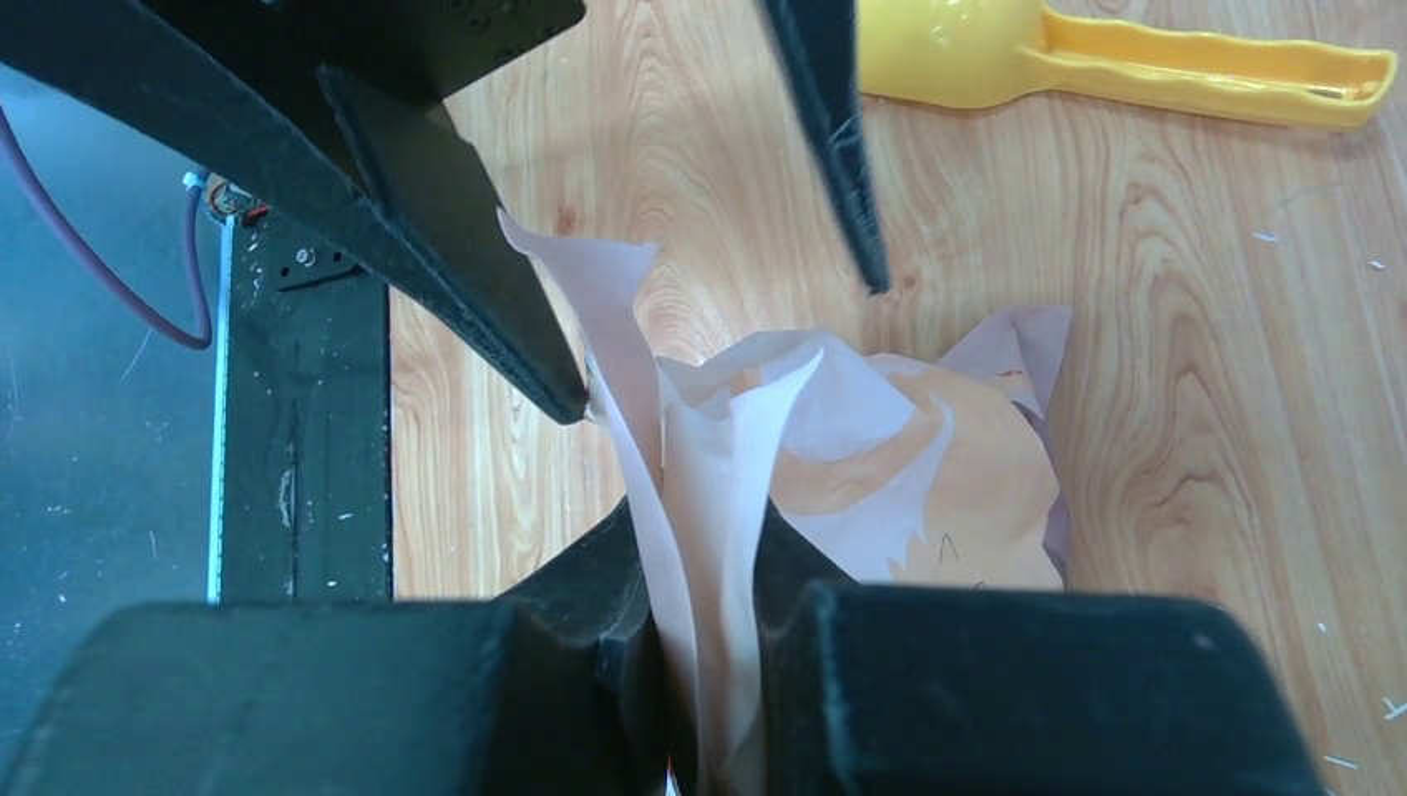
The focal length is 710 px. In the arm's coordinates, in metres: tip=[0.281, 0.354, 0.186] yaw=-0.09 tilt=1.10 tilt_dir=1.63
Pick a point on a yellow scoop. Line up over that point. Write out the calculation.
Yellow scoop: at (959, 53)
Spot straight below the gripper: (802, 509)
Gap right in the picture ≈ 0.076 m
Gap up in the picture ≈ 0.180 m
Picture right, in the arm's axes = (cos(yaw), sin(yaw)) = (cos(-0.09), sin(-0.09)) = (0.996, -0.090)
Picture up, in the arm's axes = (-sin(yaw), cos(yaw)) = (0.090, 0.996)
Move = gap right × picture right + gap up × picture up = 0.076 × (0.996, -0.090) + 0.180 × (0.090, 0.996) = (0.092, 0.172) m
New position = tip + move = (0.281, 0.354) + (0.092, 0.172) = (0.373, 0.526) m
Distance to move = √(0.092² + 0.172²) = 0.195 m
Lined up to begin with (within 0.02 m)? 0.195 ≥ 0.02, so no
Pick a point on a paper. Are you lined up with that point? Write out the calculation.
Paper: at (891, 443)
Spot straight below the gripper: (802, 509)
Gap right in the picture ≈ 0.043 m
Gap up in the picture ≈ 0.012 m
Picture right, in the arm's axes = (cos(yaw), sin(yaw)) = (cos(-0.09), sin(-0.09)) = (0.996, -0.090)
Picture up, in the arm's axes = (-sin(yaw), cos(yaw)) = (0.090, 0.996)
Move = gap right × picture right + gap up × picture up = 0.043 × (0.996, -0.090) + 0.012 × (0.090, 0.996) = (0.044, 0.008) m
New position = tip + move = (0.281, 0.354) + (0.044, 0.008) = (0.325, 0.362) m
Distance to move = √(0.044² + 0.008²) = 0.045 m
Lined up (within 0.02 m)? 0.045 ≥ 0.02, so no
